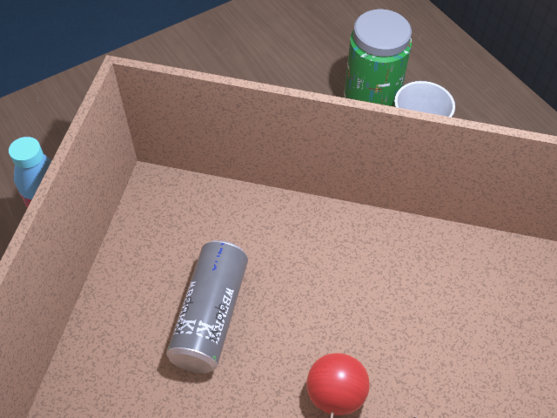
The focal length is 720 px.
* **the spot at pixel column 431, row 104 z-depth (mm):** 901
* **the spot at pixel column 69, row 344 depth (from camera) (mm):** 770
* **estimated depth of the jar at column 378, row 57 (mm):** 831
* **the can at column 208, row 307 distance from lens (mm):** 736
* **distance from camera to the spot at pixel column 315, row 239 (mm):** 844
* **viewer distance to the spot at pixel column 241, row 55 (mm):** 1014
